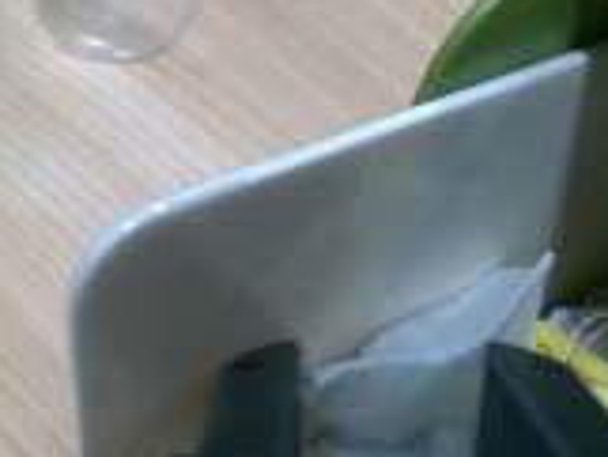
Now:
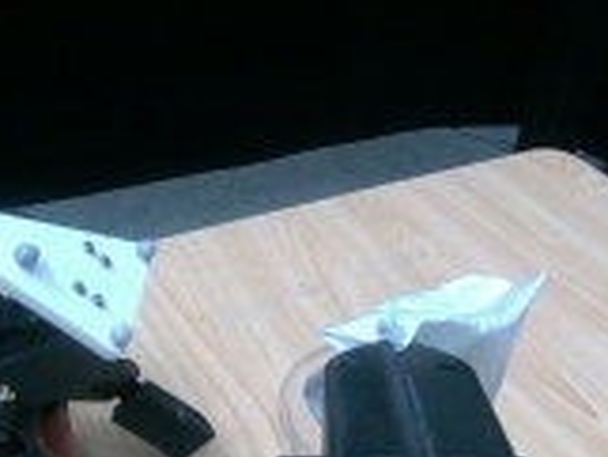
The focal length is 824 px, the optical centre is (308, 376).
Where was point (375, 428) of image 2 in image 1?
on the gripper
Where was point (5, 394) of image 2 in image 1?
out of view
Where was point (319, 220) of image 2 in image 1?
out of view
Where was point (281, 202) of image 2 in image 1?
out of view
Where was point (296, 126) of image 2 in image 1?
out of view
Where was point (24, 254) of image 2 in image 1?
out of view
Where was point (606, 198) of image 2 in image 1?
out of view
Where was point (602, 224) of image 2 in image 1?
out of view
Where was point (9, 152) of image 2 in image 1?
out of view
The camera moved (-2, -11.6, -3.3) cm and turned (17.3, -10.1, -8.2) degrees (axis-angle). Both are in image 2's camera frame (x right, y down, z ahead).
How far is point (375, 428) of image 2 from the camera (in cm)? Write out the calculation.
In image 1: it moves with the camera, so can't triangulate
Estimated depth ≈ 9.1 cm
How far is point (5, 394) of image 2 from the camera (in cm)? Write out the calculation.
In image 1: out of view, so can't triangulate
Estimated depth ≈ 26.9 cm
